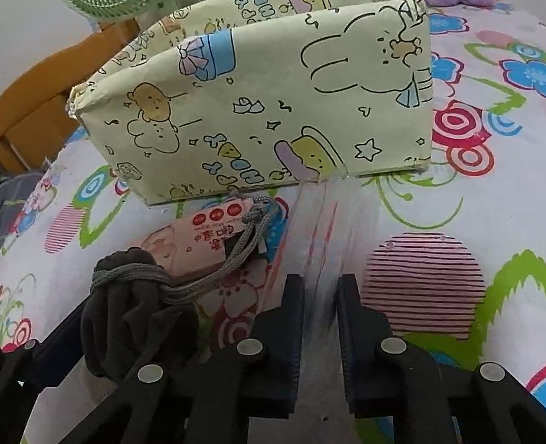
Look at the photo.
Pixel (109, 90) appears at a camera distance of 137 millimetres.
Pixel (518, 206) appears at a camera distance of 129 millimetres.
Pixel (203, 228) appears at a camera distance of 176 millimetres.
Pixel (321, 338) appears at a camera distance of 125 millimetres.
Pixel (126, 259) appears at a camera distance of 135 millimetres.
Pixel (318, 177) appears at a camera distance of 175 millimetres.
